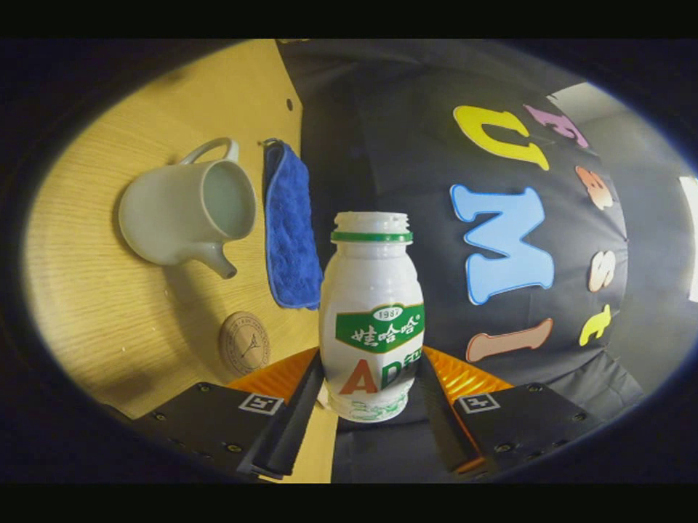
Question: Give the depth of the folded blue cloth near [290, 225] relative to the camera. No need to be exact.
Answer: The depth is 0.34 metres.

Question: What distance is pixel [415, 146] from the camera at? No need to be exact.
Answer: It's roughly 0.47 metres from the lens.

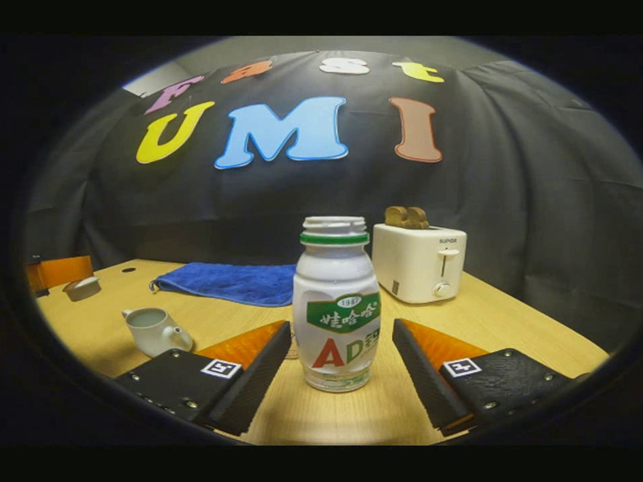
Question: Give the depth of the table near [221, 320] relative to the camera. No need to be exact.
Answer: The depth is 0.25 metres.

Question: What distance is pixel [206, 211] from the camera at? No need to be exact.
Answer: It's roughly 0.50 metres from the lens.

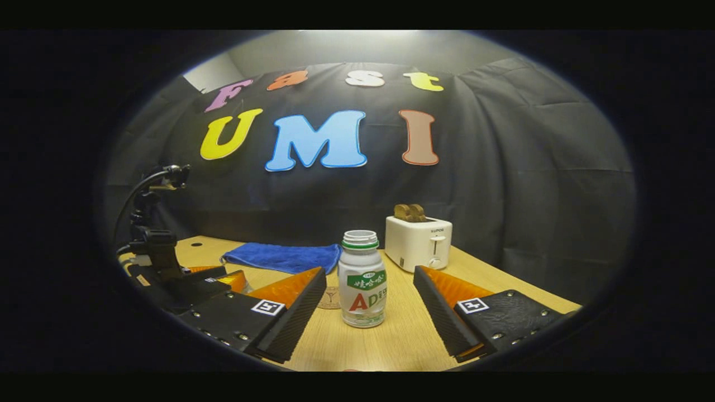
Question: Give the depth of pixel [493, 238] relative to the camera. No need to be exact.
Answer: The depth is 0.54 metres.

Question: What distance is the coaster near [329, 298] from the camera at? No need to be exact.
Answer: It's roughly 0.28 metres from the lens.

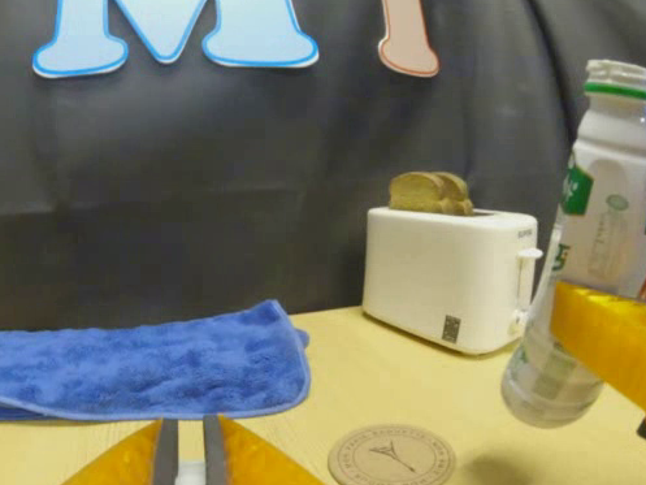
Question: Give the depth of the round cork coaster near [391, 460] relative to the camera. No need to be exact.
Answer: The depth is 0.28 metres.

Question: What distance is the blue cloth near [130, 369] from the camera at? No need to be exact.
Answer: It's roughly 0.36 metres from the lens.

